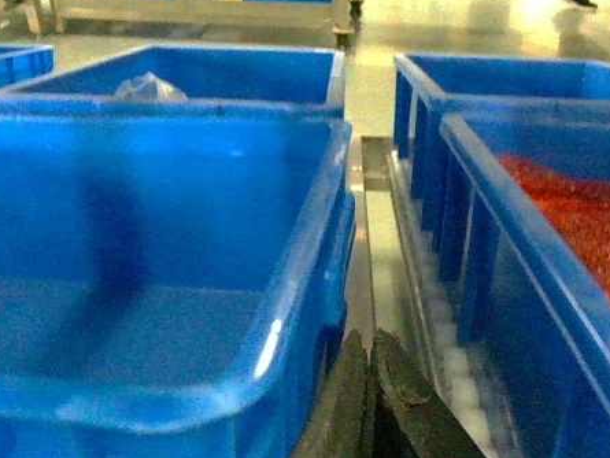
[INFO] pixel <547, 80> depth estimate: 92.4 centimeters
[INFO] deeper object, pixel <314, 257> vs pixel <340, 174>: pixel <340, 174>
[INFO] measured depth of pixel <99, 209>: 48.3 centimeters
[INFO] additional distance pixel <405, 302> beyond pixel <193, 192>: 11.1 centimeters
